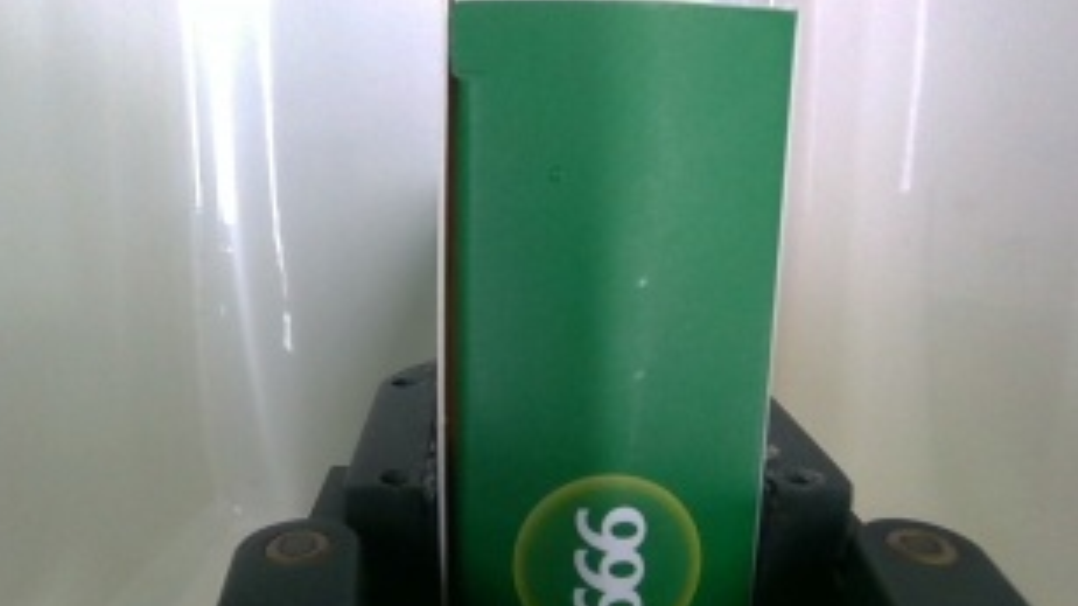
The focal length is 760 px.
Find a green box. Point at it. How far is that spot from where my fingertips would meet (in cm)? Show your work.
Where the fingertips would meet: pixel (562, 429), depth ≈ 11.2 cm
Green box: pixel (621, 96), depth ≈ 5.9 cm
Forward = object depth - fingertip depth = 5.9 - 11.2 = -5.3 cm
Right of the fingertips ≈ 0.0 cm
Down from the fingertips ≈ -2.9 cm
Straight-line distance = √(forward² + right² + down²) = √((-5.3)² + 0.0² + (-2.9)²) = 6.0 cm
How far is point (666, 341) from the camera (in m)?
0.06
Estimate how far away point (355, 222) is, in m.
0.20
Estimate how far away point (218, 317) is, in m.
0.20
